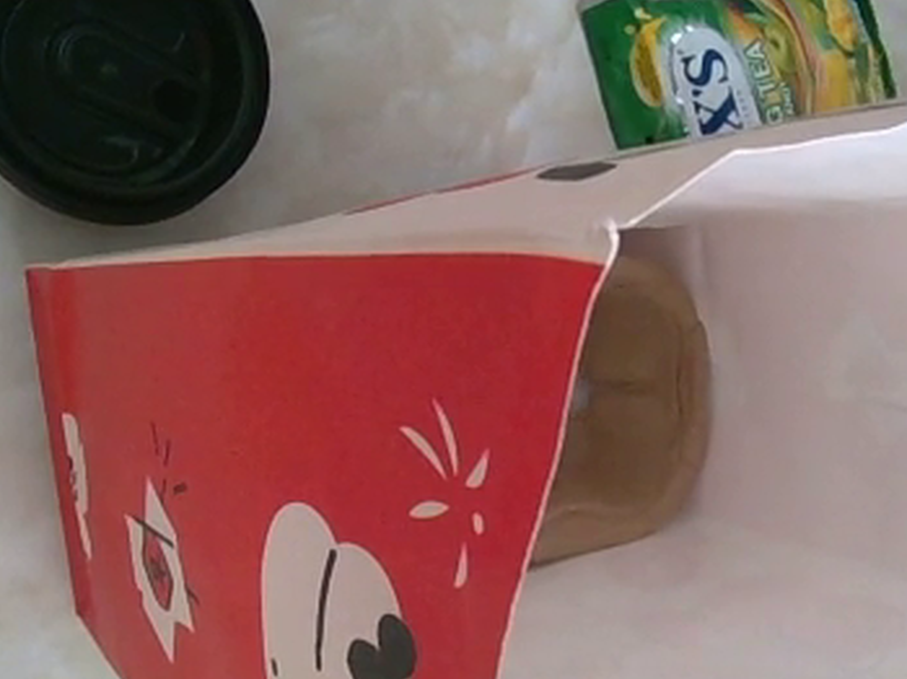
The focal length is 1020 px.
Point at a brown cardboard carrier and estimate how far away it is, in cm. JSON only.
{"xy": [631, 415], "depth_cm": 36.9}
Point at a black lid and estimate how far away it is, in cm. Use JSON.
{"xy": [110, 55], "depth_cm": 30.5}
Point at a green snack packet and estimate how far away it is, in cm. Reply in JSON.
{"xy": [742, 34], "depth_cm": 42.6}
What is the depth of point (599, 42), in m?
0.419
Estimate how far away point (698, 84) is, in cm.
41.6
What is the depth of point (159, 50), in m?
0.312
